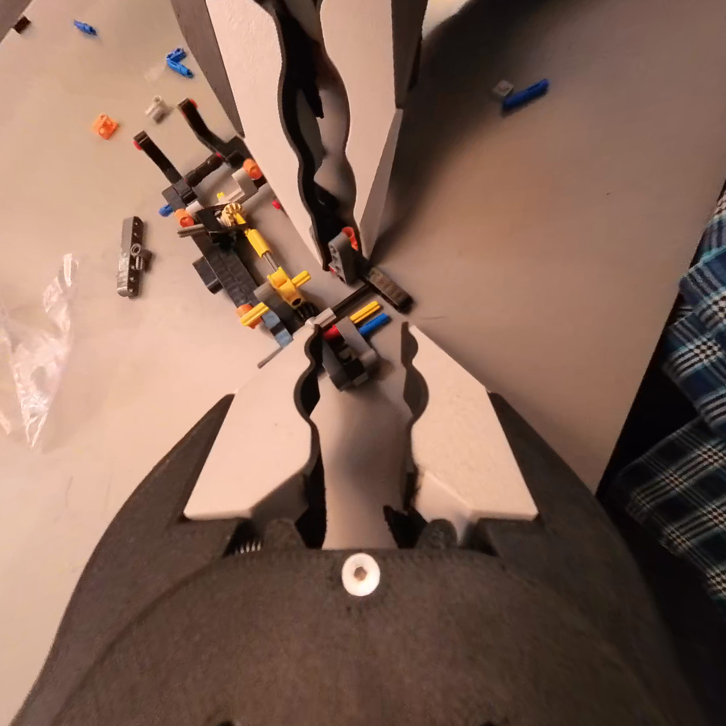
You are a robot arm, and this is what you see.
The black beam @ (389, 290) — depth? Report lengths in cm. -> Close to 15.2cm.
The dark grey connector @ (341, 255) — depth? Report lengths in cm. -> Close to 14.1cm.
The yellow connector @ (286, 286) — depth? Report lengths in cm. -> Close to 14.3cm.
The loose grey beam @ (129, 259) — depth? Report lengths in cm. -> Close to 19.1cm.
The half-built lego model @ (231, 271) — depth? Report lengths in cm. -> Close to 17.0cm.
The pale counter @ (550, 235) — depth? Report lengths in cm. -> Close to 14.9cm.
